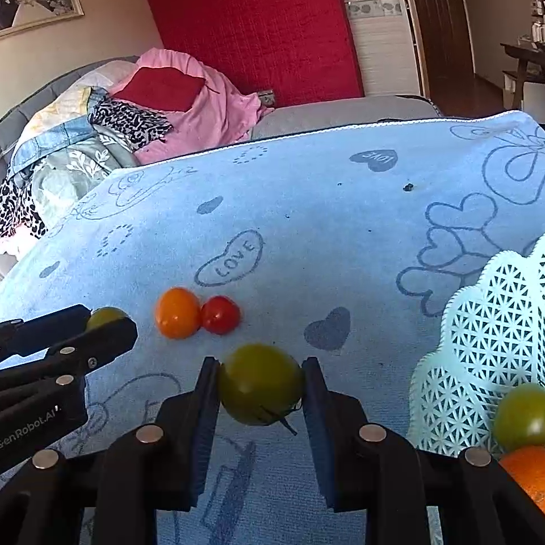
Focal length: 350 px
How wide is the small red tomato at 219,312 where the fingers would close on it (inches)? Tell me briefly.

Something like 1.1 in.

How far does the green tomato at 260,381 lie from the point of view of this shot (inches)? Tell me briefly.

4.3 in or so.

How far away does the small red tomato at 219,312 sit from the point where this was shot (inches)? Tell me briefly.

It's roughly 9.5 in from the lens.

